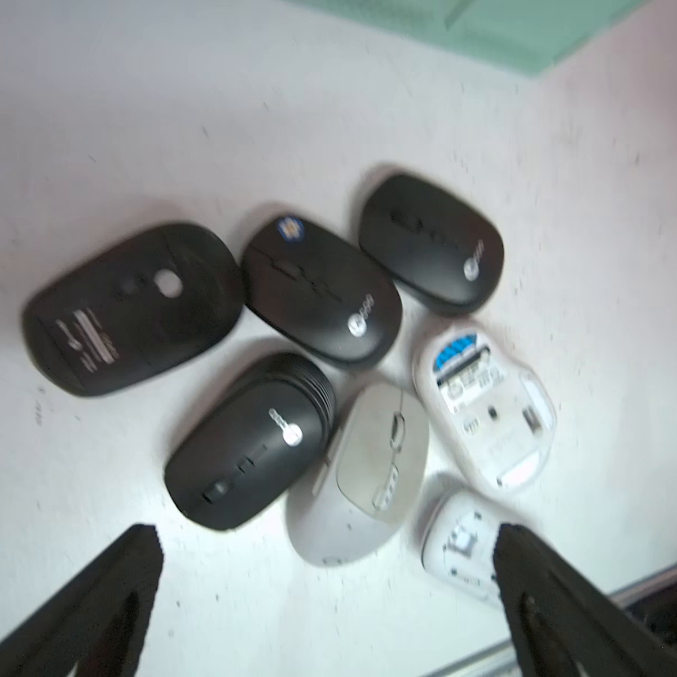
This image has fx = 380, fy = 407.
Suppose the white mouse at (351, 501) leans over sideways onto the black mouse at (148, 304). Which side of the white mouse at (351, 501) should be propped, right or left, camera's view?
left
To bring the black mouse at (148, 304) and the gripper together by moving only the black mouse at (148, 304), which way should it go in the camera view: right or left?
right
